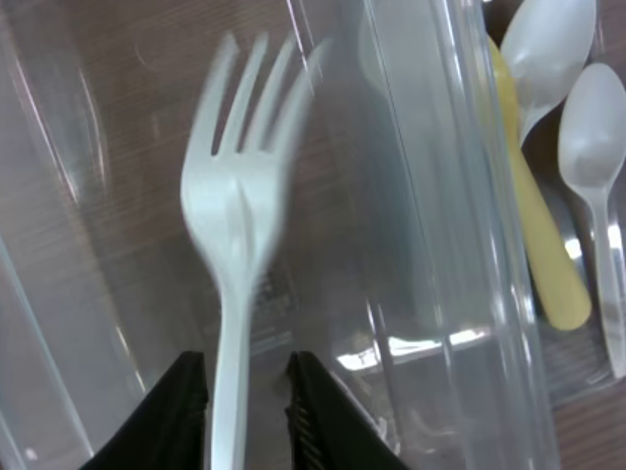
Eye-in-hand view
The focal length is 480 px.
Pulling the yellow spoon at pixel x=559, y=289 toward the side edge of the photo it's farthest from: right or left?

Left.

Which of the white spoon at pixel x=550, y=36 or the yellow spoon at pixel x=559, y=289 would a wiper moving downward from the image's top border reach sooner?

The white spoon.

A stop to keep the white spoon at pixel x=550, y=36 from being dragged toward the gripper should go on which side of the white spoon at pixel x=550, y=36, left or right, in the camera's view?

Left.

